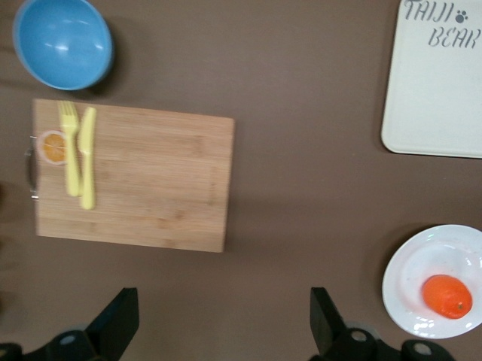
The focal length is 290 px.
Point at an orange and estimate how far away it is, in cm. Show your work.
Position in the image: (446, 295)
Opposite edges: (433, 310), (461, 282)
Apparent size = √((461 - 433)² + (310 - 282)²) = 40 px
Real size ≈ 7.0 cm
Distance from the camera = focal length × real size / apparent size = 290 × 7.0 / 40 = 50.8 cm
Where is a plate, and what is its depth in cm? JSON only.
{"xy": [421, 259], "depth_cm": 54.4}
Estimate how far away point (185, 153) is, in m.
0.494
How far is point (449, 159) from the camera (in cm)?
51.6
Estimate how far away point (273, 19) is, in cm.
47.1
